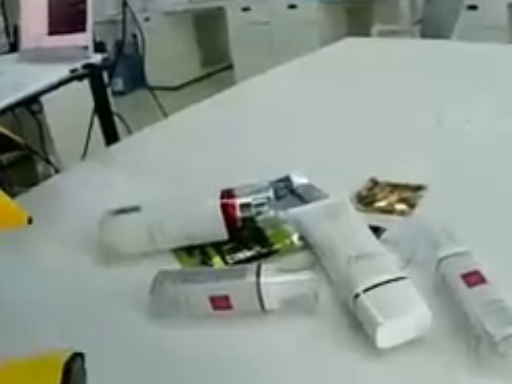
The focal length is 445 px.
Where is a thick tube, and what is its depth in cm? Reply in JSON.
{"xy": [357, 269], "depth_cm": 30.2}
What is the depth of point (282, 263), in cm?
36.1
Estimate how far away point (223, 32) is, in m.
3.99
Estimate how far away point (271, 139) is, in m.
0.61
